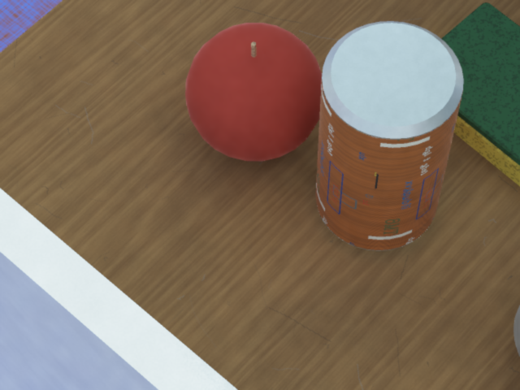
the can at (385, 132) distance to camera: 23.7 inches
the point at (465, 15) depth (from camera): 30.8 inches
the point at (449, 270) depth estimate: 27.6 inches
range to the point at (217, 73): 27.0 inches
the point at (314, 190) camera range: 28.6 inches
